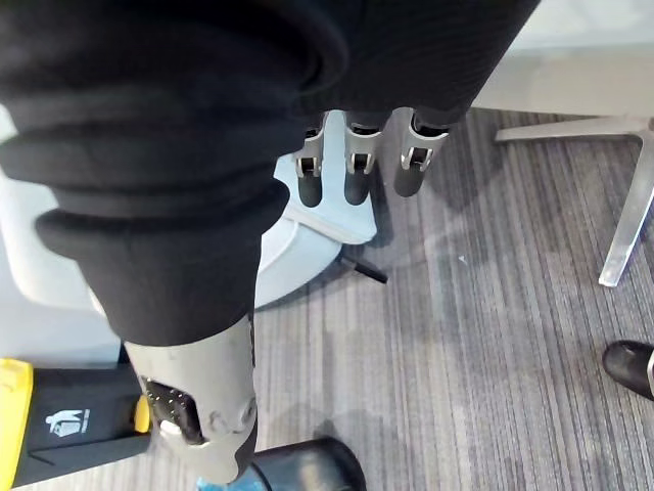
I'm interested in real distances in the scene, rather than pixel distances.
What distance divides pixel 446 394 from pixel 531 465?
0.503ft

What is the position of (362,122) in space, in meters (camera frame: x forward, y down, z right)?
(0.110, -0.048, 0.015)

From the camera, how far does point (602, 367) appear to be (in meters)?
0.454

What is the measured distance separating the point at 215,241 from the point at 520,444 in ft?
2.085

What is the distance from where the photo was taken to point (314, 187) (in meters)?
0.150

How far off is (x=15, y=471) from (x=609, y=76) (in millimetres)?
1284

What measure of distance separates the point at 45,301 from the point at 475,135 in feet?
3.287

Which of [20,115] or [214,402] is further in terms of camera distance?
[214,402]

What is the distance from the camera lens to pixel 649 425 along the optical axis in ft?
1.343

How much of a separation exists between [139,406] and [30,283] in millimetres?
652

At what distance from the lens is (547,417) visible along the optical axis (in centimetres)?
47.9

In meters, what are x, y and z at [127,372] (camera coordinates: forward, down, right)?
(1.101, 0.420, -0.691)

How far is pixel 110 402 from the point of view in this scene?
40.14 inches

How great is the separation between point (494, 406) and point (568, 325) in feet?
0.587

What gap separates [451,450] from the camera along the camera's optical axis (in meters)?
0.544

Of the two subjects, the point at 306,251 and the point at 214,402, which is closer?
the point at 214,402

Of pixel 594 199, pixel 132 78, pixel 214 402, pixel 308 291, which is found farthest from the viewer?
pixel 308 291

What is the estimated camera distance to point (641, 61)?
11.4 centimetres

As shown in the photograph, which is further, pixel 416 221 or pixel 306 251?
pixel 416 221

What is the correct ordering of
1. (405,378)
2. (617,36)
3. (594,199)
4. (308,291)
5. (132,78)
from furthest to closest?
(308,291) → (405,378) → (594,199) → (617,36) → (132,78)

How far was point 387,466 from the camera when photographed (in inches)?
23.52

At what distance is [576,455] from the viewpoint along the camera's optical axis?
0.449 m

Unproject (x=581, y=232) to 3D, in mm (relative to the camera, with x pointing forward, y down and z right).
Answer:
(501, -37, 425)
